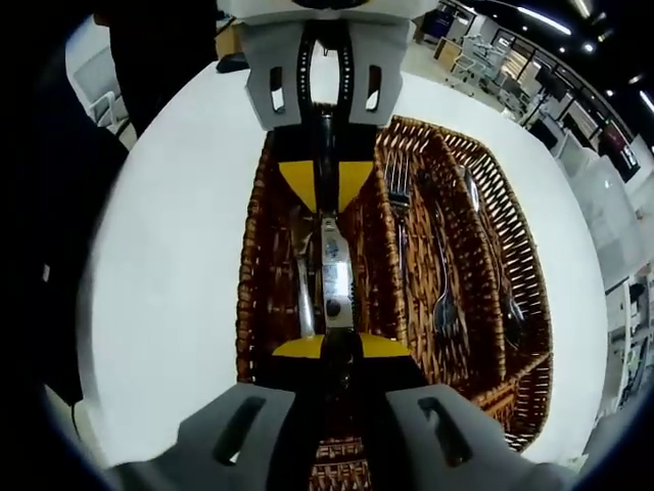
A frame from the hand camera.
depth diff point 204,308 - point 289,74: 61 mm
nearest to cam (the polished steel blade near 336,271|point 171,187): the polished steel blade near 336,271
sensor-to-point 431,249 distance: 182 mm
